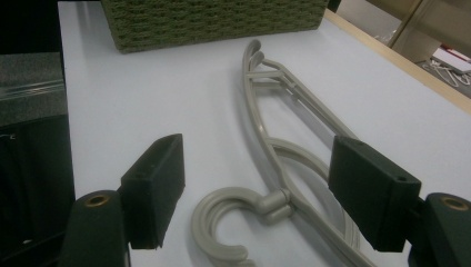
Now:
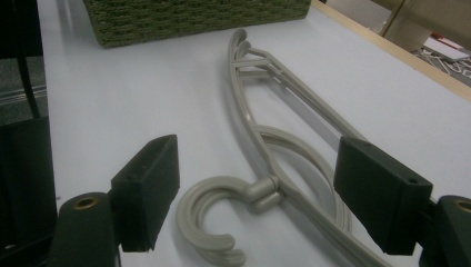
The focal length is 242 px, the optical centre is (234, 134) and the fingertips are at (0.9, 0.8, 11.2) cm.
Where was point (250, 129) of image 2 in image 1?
[263, 141]
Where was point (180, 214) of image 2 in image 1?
[195, 222]
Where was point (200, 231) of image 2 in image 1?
[214, 241]
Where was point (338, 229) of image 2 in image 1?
[344, 243]
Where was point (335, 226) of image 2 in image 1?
[342, 240]
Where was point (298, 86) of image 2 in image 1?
[309, 99]
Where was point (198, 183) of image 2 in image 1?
[212, 192]
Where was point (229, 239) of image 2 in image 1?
[242, 250]
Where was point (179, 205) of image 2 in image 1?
[194, 213]
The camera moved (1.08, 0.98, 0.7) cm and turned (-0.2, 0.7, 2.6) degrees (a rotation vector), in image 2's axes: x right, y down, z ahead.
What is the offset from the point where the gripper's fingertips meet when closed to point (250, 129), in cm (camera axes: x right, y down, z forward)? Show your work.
Match in image 1: (263, 141)
Lens distortion: small
Without the rotation = (263, 141) rotated by (0.2, -0.7, -2.6) degrees = (260, 139)
Disparity in x = 260 - 250 = 10 px
Pixels from centre = 260 - 234 = 26 px
Depth = (focal length * move right - pixels from centre * move ahead) / disparity = (242 * 1.08 - 26 * 0.7) / 10 = (261.36 - 18.2) / 10 = 243.16 / 10 = 24.3 cm
Right of the camera = (x - centre x) * depth / focal length = (250 - 234) * 24.3 / 242 = 1.6 cm
Down from the camera = (y - centre y) * depth / focal length = (129 - 134) * 24.3 / 242 = -0.5 cm
Offset = (right, down, depth) - fingertips = (1.6, -0.5, 24.3) - (0.9, 0.8, 11.2) = (0.7, -1.3, 13.1) cm
Between the fingers? no
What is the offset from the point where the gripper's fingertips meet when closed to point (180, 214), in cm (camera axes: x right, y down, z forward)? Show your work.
Match in image 1: (195, 222)
Lens distortion: small
Without the rotation = (195, 222) rotated by (0.2, -0.7, -2.6) degrees = (196, 223)
Disparity in x = 196 - 180 = 16 px
Pixels from centre = 196 - 234 = -38 px
Depth = (focal length * move right - pixels from centre * move ahead) / disparity = (242 * 1.08 - (-38) * 0.7) / 16 = (261.36 - (-26.6)) / 16 = 287.96 / 16 = 18.0 cm
Right of the camera = (x - centre x) * depth / focal length = (180 - 234) * 18.0 / 242 = -4.0 cm
Down from the camera = (y - centre y) * depth / focal length = (214 - 134) * 18.0 / 242 = 6.0 cm
Offset = (right, down, depth) - fingertips = (-4.0, 6.0, 18.0) - (0.9, 0.8, 11.2) = (-4.9, 5.2, 6.8) cm
Between the fingers? no
